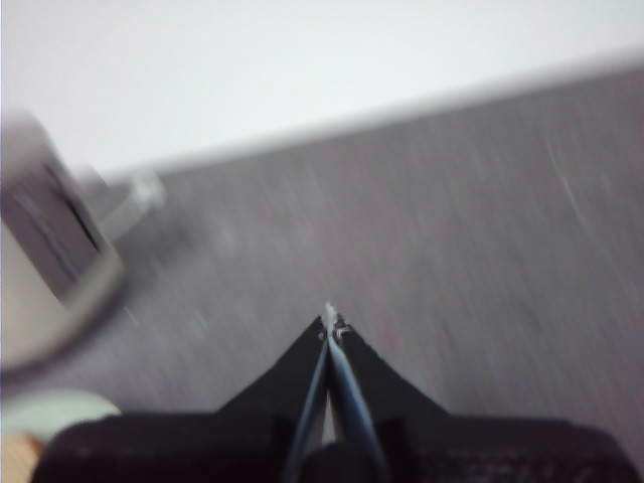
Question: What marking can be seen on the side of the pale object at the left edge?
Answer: It has a dark panel or band on its otherwise pale side.

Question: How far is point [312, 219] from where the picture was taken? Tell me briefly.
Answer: About 49.9 centimeters.

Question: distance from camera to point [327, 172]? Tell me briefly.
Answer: 60.5 centimeters from the camera.

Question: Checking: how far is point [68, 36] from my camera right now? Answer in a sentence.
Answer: It's 71.9 centimeters away.

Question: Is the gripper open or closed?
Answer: The gripper looks closed, with its fingers meeting in the middle.

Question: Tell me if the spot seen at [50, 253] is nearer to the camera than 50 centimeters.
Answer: Yes.

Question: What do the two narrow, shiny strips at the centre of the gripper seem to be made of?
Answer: They look like metal, though the photo is too blurry to be certain.

